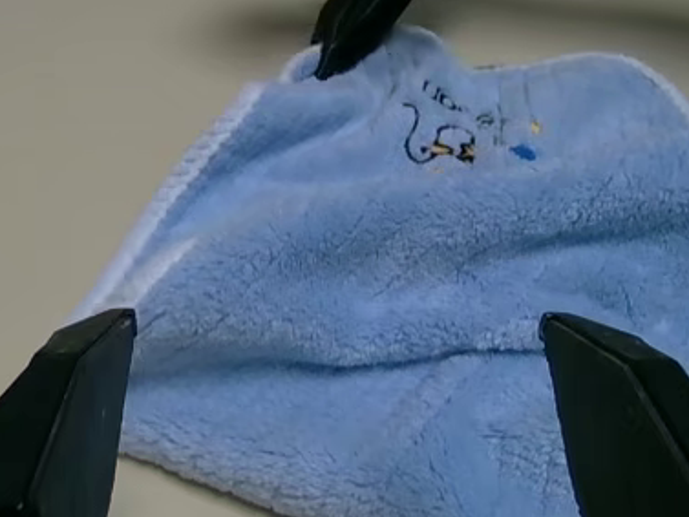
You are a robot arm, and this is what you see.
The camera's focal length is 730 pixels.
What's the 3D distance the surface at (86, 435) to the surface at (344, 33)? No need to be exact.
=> around 298 mm
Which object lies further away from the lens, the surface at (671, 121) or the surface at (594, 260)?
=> the surface at (671, 121)
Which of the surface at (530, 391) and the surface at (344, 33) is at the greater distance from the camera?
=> the surface at (344, 33)
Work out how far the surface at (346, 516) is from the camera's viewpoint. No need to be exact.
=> around 204 mm
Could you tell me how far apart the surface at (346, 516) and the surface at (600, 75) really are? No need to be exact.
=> around 256 mm
